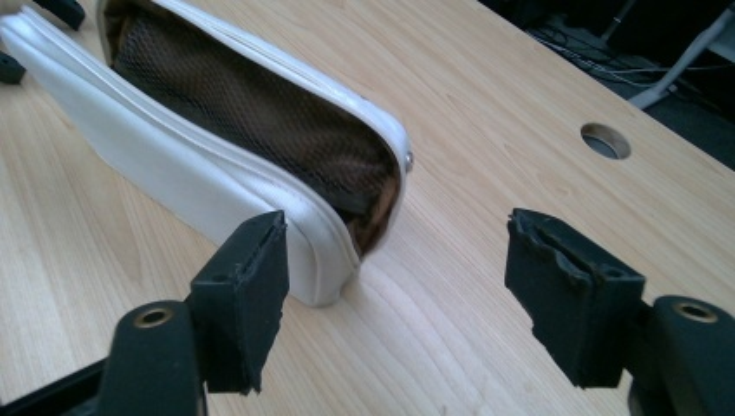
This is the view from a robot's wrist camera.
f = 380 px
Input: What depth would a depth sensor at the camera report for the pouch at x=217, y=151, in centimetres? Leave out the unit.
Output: 14.2
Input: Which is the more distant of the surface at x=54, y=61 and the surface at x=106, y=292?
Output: surface at x=106, y=292
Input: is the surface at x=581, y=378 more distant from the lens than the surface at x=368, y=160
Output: no
